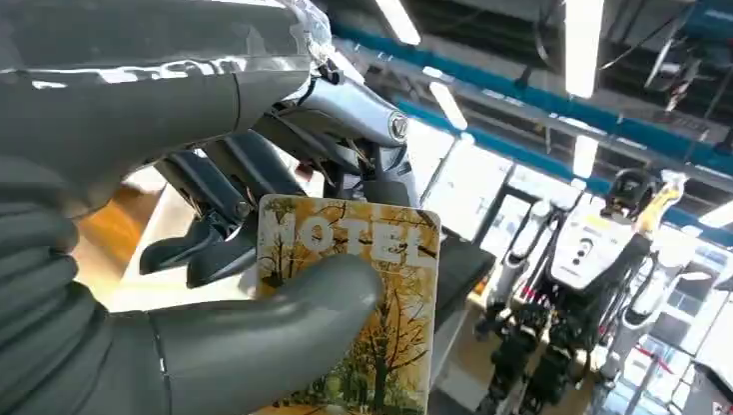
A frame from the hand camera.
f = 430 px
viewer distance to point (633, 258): 142 cm.
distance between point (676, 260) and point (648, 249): 10 cm.
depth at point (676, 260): 141 cm.
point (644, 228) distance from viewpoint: 152 cm.
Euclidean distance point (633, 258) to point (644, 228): 17 cm.
